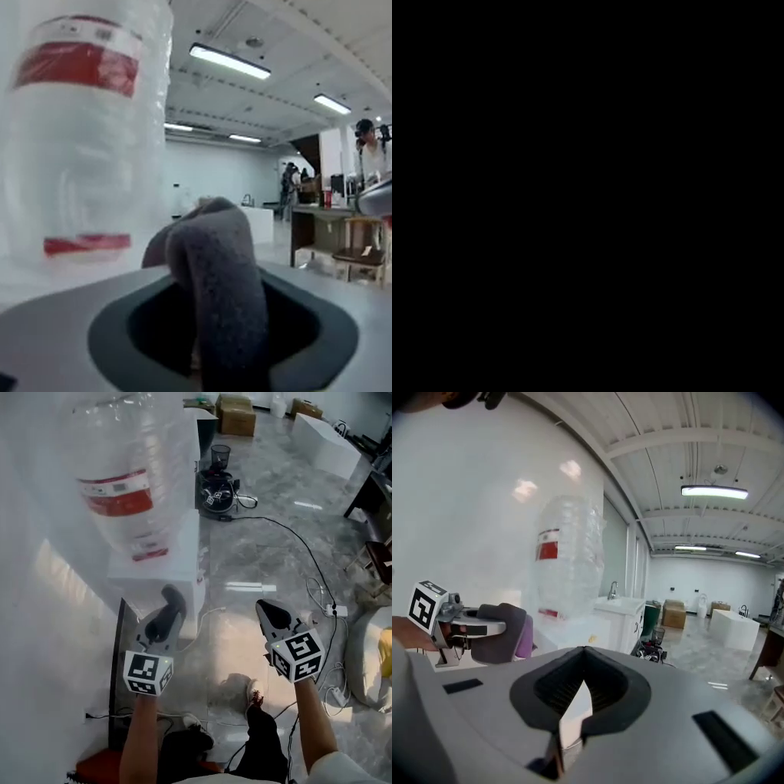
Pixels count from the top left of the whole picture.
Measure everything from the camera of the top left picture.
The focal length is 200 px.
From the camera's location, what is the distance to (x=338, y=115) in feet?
13.103

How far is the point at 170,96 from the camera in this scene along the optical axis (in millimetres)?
3604

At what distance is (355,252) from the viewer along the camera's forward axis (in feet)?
4.240

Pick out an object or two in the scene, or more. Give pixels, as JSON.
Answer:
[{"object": "cloth", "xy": [220, 309]}]

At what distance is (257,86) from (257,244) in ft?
9.159

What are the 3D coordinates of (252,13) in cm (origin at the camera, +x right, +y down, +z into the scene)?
(55.2, -191.7, 152.0)

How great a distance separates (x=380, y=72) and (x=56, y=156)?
13.267 feet

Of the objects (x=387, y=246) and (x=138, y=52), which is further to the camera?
(x=387, y=246)

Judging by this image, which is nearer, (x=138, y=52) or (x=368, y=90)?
(x=138, y=52)

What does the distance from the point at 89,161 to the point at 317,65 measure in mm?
3390

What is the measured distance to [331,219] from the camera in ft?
5.960

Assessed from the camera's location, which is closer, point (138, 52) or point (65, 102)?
point (65, 102)

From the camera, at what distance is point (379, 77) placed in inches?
83.78

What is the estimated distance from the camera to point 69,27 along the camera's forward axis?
0.181m

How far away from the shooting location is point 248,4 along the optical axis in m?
1.403

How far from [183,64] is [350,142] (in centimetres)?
436.9

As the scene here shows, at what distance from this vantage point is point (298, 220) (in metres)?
2.106

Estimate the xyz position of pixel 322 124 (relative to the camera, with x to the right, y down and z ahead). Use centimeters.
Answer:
(331.9, -183.7, 436.2)
